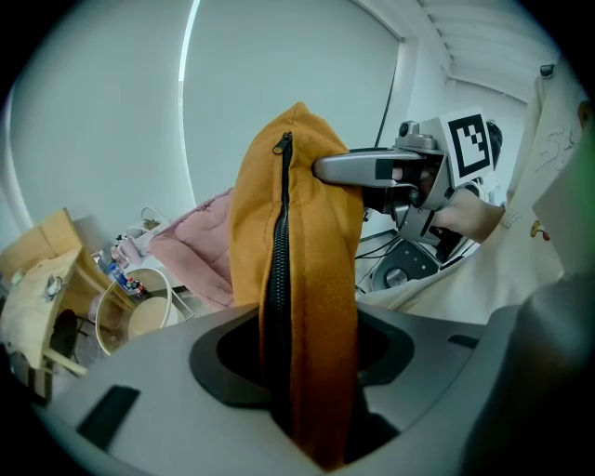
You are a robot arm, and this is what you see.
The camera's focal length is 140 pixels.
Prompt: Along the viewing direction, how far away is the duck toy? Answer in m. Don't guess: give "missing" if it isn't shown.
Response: missing

